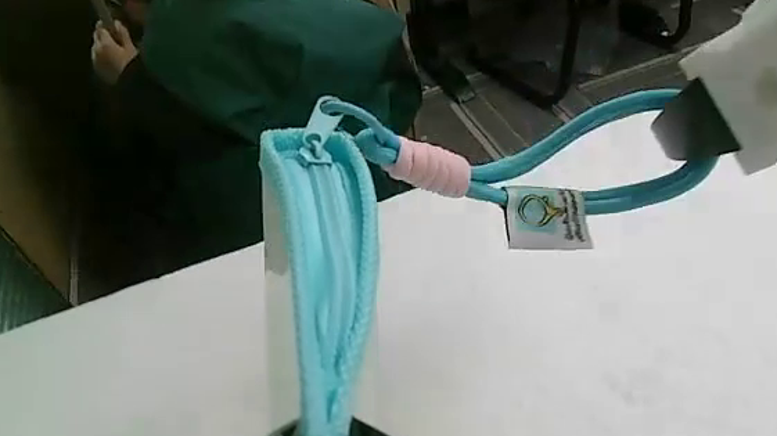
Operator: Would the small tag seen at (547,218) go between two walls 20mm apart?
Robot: No
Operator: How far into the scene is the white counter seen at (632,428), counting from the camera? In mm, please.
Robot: About 376mm
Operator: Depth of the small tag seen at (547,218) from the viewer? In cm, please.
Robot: About 24.8cm
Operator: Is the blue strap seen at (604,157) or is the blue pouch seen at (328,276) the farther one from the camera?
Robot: The blue strap
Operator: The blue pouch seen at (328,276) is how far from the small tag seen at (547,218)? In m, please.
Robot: About 0.137m
